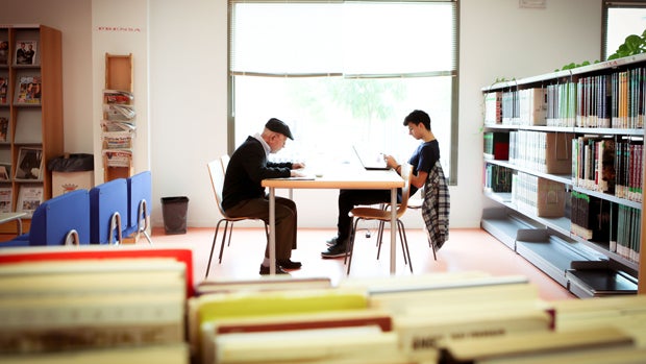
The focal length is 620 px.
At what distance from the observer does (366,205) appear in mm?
5738

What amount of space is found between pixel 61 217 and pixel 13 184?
3819mm

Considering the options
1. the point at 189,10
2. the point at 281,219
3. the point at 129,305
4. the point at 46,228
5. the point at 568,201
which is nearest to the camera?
the point at 129,305

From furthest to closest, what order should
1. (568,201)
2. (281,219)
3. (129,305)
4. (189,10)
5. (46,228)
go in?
(189,10) > (568,201) > (281,219) > (46,228) > (129,305)

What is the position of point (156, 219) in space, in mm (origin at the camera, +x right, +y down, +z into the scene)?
(-1825, 412, 6797)

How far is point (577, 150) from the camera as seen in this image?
4.17m

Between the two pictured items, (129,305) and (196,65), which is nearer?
(129,305)

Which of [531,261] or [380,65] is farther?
[380,65]

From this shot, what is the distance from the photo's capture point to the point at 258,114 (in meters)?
6.77

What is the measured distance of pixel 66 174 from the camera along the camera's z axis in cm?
625

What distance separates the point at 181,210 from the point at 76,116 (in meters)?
1.58

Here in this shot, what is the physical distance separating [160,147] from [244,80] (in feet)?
3.79

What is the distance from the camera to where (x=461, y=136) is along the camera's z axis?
22.1 ft

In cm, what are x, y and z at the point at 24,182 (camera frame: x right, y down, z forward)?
(-306, 0, 634)

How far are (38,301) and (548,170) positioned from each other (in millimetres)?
4625

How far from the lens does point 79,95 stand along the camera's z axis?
6.63m

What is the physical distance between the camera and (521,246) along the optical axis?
5.37m

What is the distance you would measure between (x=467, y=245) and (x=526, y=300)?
490 cm

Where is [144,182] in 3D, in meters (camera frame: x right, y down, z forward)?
(-1.28, 0.00, 4.43)

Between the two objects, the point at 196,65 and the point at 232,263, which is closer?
the point at 232,263

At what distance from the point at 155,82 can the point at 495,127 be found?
3609 mm

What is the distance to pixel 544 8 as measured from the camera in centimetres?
668

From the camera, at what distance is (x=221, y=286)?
1.19 meters
